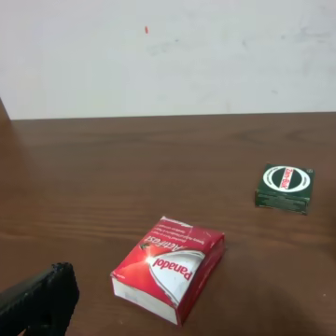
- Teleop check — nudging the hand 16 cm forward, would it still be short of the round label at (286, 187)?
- Yes.
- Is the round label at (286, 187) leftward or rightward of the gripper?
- My answer: right.
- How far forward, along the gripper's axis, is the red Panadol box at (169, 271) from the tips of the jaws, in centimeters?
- The red Panadol box at (169, 271) is 12.0 cm ahead.
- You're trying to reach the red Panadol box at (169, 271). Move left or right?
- Left, I think.
